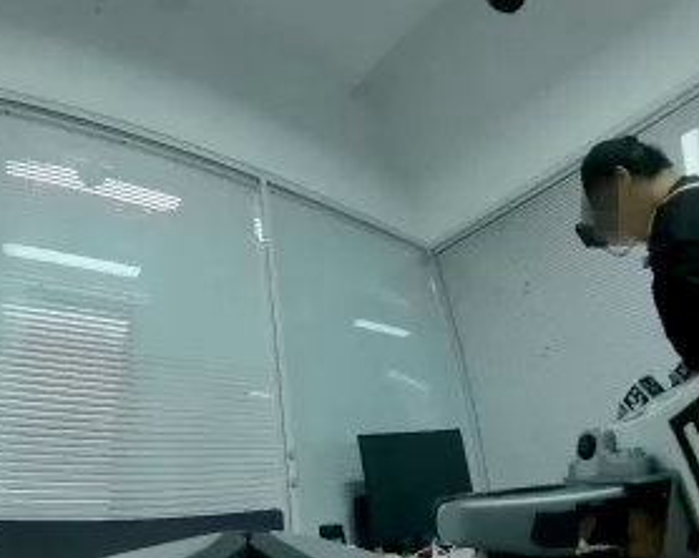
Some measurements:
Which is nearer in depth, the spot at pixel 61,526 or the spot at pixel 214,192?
spot at pixel 61,526
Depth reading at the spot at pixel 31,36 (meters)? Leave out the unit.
1.16
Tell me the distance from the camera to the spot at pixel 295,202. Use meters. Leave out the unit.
1.83
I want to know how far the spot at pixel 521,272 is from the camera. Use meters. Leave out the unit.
2.10
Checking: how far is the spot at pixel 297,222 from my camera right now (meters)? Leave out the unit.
1.76
